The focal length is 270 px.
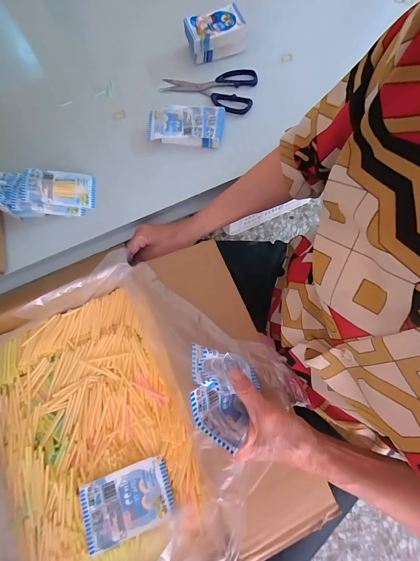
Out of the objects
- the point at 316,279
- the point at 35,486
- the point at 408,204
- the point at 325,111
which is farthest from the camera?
the point at 35,486

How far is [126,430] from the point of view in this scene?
376 mm

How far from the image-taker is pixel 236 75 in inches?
21.10

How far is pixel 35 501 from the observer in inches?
13.54

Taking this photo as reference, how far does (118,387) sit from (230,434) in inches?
8.43

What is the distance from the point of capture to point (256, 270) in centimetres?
52.4

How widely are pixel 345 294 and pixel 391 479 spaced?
0.19 meters

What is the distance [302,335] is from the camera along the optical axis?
32.6 cm

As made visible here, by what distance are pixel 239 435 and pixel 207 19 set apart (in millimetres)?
714

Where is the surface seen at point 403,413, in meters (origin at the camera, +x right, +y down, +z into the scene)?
(0.142, 0.097, 0.198)

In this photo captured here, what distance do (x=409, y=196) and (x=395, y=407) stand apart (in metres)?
0.15

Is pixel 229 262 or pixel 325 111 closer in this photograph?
pixel 325 111

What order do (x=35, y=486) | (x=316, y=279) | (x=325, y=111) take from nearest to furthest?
(x=316, y=279), (x=325, y=111), (x=35, y=486)

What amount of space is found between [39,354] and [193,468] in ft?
0.92

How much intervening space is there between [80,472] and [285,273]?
0.44 metres

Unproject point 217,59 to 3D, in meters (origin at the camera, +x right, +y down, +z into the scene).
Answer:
(0.015, -0.455, 0.557)

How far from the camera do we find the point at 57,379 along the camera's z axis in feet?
1.33

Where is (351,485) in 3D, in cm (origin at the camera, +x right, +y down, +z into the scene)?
(13.6, 19.7, 26.0)

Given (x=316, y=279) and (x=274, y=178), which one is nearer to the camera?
(x=316, y=279)

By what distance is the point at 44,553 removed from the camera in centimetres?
33.4

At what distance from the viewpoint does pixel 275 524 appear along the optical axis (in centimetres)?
30.5

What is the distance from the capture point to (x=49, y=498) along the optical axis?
1.133ft

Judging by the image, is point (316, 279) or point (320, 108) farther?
point (320, 108)
